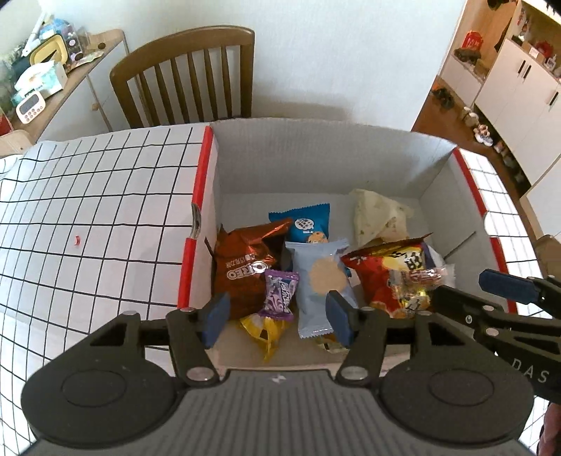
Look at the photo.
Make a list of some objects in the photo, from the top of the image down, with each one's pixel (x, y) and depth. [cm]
1. brown wooden chair: [156, 52]; 55.7 cm
2. white cardboard box: [255, 168]; 28.0 cm
3. beige snack packet: [376, 215]; 27.6 cm
4. blue cookie packet: [310, 224]; 26.1 cm
5. red snack bag: [242, 255]; 22.5 cm
6. red snack bag: [372, 265]; 22.1 cm
7. light blue snack packet: [320, 269]; 22.2 cm
8. purple candy wrapper: [281, 286]; 21.3 cm
9. clear plastic candy wrapper: [410, 288]; 20.9 cm
10. yellow snack wrapper: [268, 331]; 20.3 cm
11. yellow snack wrapper: [329, 342]; 22.5 cm

